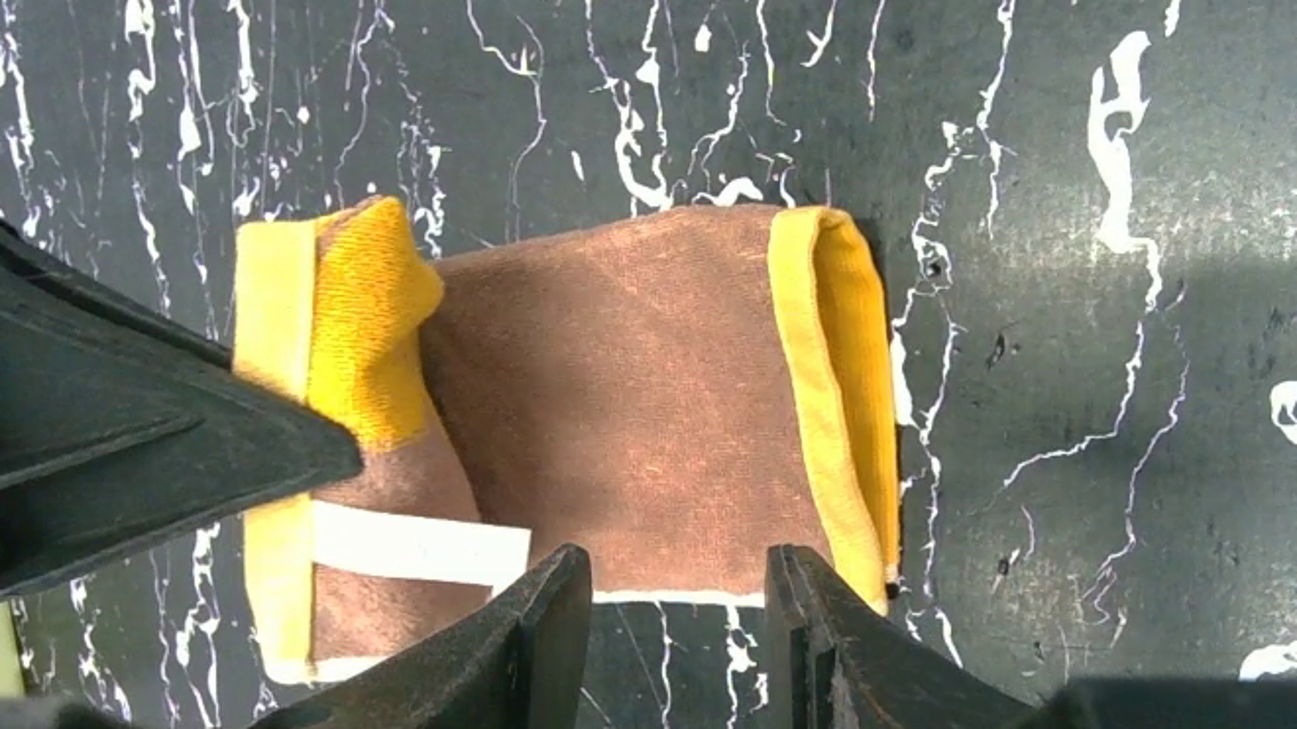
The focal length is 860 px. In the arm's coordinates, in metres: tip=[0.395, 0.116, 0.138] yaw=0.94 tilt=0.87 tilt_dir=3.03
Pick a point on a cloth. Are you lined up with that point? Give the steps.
Cloth: pixel (608, 386)
Going straight down, the gripper lands at: (888, 468)
Offset right in the picture ≈ -0.095 m
Offset up in the picture ≈ 0.021 m
Picture right, in the arm's axes = (cos(yaw), sin(yaw)) = (cos(0.94), sin(0.94)) = (0.590, 0.808)
Picture up, in the arm's axes = (-sin(yaw), cos(yaw)) = (-0.808, 0.590)
Move = offset right × picture right + offset up × picture up = -0.095 × (0.590, 0.808) + 0.021 × (-0.808, 0.590) = (-0.073, -0.064) m
Target = tip + move = (0.395, 0.116) + (-0.073, -0.064) = (0.322, 0.052) m
Distance to move = √((-0.073)² + (-0.064)²) = 0.097 m
Lined up (within 0.02 m)? 0.097 ≥ 0.02, so no
